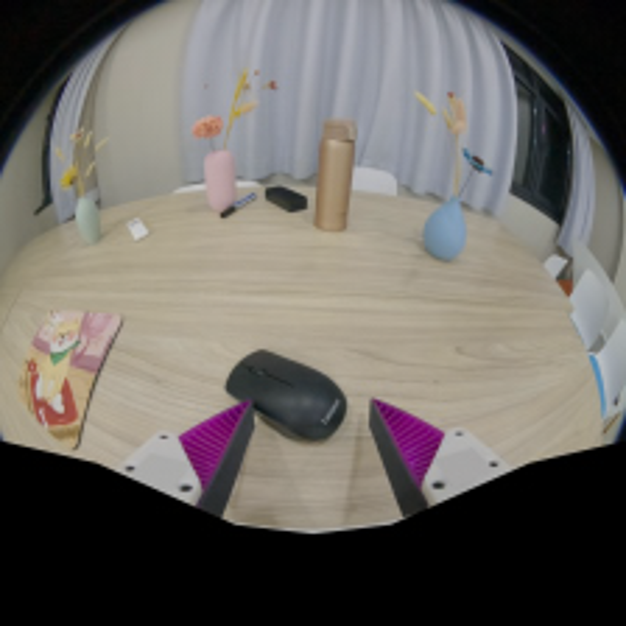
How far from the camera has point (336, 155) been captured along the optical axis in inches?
13.62

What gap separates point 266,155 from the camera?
0.87m

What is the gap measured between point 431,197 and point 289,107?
836mm

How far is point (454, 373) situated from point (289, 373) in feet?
0.61

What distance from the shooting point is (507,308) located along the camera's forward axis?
0.33 metres

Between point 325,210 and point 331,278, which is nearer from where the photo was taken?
point 331,278

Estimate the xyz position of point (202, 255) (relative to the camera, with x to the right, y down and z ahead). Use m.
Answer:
(-0.183, -0.093, 0.369)

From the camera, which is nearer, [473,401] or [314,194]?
[473,401]

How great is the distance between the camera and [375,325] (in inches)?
11.17

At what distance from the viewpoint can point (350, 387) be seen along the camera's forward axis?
0.733ft

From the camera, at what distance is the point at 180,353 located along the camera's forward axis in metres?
0.23

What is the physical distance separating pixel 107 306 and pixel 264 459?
31.6cm

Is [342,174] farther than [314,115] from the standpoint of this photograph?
No

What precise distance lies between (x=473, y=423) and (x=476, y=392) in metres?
0.04

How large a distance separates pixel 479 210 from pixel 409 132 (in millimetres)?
602

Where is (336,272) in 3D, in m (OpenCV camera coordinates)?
(0.034, -0.058, 0.355)

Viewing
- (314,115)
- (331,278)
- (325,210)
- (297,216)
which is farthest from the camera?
(314,115)

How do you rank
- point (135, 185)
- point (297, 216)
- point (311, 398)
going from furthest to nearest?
point (135, 185)
point (297, 216)
point (311, 398)

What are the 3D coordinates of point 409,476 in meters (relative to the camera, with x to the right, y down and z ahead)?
(0.038, 0.064, 0.074)

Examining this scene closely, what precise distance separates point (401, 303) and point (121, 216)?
79.5 cm

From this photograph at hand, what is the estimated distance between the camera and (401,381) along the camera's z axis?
9.07 inches

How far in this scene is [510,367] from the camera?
243 millimetres

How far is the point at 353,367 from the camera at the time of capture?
240 millimetres
